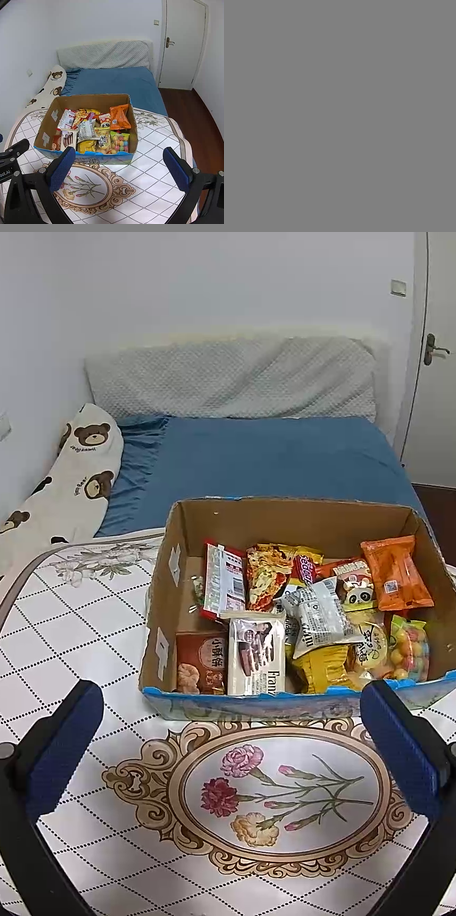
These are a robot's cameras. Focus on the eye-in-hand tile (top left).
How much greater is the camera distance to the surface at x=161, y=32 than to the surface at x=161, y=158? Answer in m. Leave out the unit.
0.88
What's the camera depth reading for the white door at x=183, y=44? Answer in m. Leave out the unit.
1.26
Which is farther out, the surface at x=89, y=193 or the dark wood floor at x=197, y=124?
dark wood floor at x=197, y=124
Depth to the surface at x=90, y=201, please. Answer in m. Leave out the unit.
0.26
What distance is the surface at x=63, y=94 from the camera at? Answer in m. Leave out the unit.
1.25
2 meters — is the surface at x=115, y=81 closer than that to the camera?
yep
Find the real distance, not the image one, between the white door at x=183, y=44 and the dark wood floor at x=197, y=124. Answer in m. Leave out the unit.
1.38
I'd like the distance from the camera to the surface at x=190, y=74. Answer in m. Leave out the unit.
1.64
